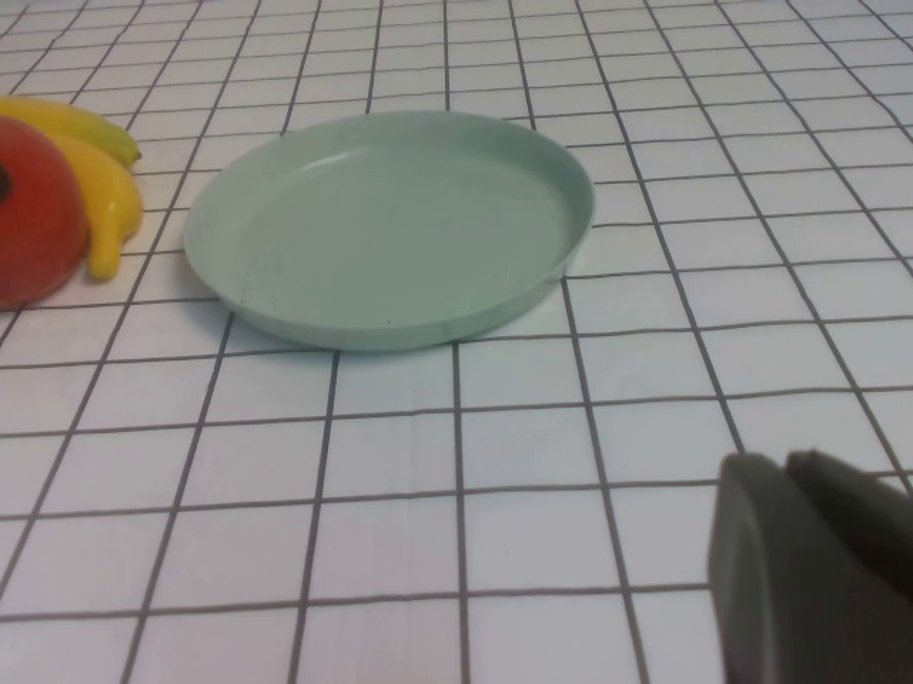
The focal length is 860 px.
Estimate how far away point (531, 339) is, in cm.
34.9
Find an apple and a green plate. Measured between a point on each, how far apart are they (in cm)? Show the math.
Apple: pixel (36, 213), depth ≈ 35.3 cm
Green plate: pixel (384, 227), depth ≈ 41.5 cm
Gap across the image ≈ 13.5 cm
Depth gap = 41.5 - 35.3 = 6.2 cm
Total distance = sqrt(gap across the image^2 + depth gap^2) = sqrt(13.5^2 + 6.2^2) = 14.9 cm
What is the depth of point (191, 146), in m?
0.502
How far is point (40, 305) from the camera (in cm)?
38.4
